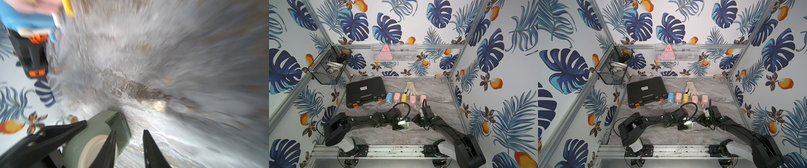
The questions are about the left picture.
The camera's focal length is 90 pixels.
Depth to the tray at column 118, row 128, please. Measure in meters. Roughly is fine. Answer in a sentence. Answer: The tray at column 118, row 128 lies at roughly 0.15 meters from the camera.
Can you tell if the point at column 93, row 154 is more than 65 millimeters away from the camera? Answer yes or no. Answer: yes
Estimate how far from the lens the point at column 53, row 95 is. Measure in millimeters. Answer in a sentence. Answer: In this image, the depth of the point at column 53, row 95 is roughly 612 millimeters.
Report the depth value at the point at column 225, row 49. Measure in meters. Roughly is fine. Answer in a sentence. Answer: The point at column 225, row 49 is at a depth of 0.06 meters.
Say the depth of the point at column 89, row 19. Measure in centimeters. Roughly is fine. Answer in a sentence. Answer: Measured from the camera, the point at column 89, row 19 is 15 centimeters away.
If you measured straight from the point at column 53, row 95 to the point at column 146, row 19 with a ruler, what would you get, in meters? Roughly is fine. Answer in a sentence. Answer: The real-world distance between the point at column 53, row 95 and the point at column 146, row 19 is approximately 0.75 meters.
